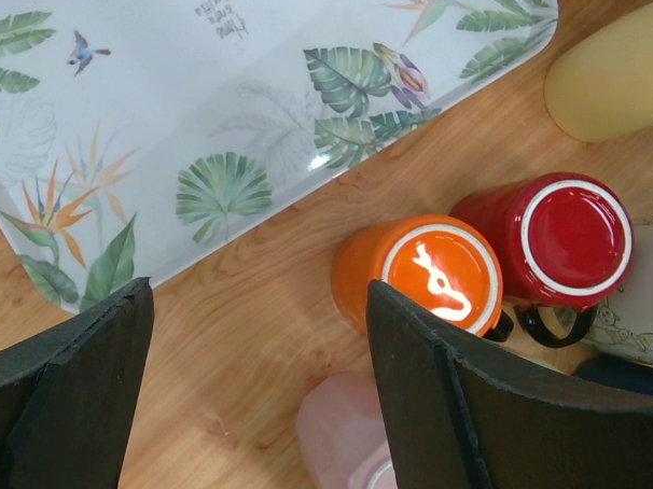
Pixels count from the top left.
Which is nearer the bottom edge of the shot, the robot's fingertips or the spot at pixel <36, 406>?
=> The spot at pixel <36, 406>.
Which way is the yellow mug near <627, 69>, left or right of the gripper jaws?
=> Right.
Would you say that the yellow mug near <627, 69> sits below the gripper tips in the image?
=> No.
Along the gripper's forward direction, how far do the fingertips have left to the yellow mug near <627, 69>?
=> 19.1 cm.
